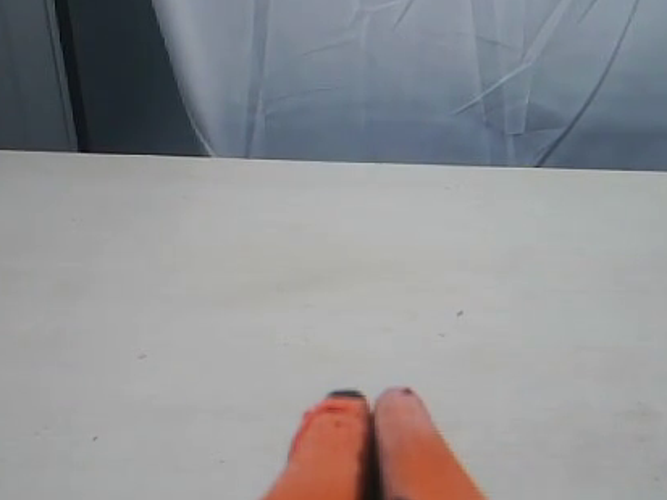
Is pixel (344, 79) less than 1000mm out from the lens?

yes

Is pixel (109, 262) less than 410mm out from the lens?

no

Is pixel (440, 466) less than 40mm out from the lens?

no

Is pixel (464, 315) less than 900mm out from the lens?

yes

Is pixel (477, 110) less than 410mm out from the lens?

no

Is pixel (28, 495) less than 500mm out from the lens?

yes

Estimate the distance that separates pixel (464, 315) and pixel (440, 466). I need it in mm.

Around 403mm.

